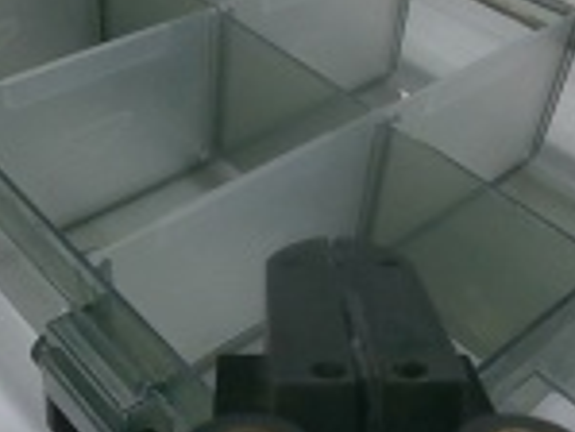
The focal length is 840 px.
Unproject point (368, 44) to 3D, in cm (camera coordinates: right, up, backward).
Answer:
(2.1, 4.4, -22.0)

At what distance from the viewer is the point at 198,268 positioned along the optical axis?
13.7cm

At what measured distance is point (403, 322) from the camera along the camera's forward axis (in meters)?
0.085

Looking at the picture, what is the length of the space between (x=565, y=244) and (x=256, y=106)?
0.246ft

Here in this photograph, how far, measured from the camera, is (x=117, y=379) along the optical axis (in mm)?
113

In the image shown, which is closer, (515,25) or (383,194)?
(383,194)

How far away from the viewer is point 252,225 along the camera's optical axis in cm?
14.1

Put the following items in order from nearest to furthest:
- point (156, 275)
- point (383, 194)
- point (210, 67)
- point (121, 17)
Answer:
point (156, 275) < point (383, 194) < point (210, 67) < point (121, 17)

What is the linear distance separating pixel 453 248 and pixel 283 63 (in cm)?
5.0

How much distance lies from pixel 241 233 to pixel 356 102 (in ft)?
0.117

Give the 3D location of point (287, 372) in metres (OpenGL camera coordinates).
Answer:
(0.000, -0.014, -0.076)

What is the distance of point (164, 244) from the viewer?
12.8cm

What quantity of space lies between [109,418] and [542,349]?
61 millimetres

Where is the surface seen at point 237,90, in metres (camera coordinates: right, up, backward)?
(-0.011, 0.027, -0.184)

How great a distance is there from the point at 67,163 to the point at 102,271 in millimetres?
61

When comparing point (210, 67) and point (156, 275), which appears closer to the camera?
point (156, 275)

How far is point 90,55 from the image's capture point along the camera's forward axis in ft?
0.534

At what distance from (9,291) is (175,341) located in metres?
0.041

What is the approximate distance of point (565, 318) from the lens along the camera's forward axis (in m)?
0.120

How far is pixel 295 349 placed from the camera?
80 millimetres

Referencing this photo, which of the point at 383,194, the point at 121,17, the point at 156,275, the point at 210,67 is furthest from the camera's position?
the point at 121,17

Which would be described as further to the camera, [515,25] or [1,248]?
[515,25]

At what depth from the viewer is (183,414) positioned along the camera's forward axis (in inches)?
4.25
